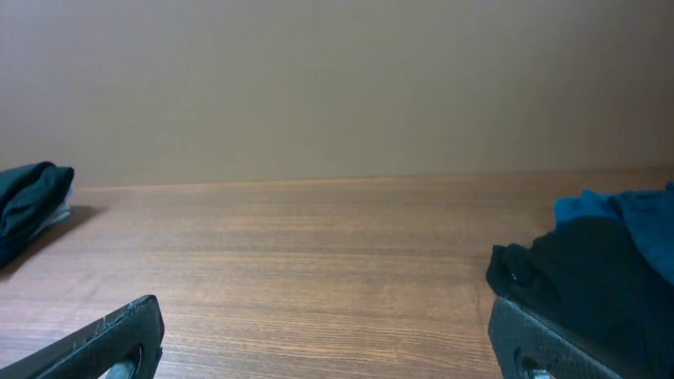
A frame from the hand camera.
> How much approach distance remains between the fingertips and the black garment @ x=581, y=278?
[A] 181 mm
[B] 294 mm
[A] 181 mm
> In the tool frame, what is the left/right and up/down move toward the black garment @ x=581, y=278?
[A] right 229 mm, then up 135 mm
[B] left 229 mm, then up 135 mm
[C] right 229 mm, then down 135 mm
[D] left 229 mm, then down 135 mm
[C] right 229 mm, then down 135 mm
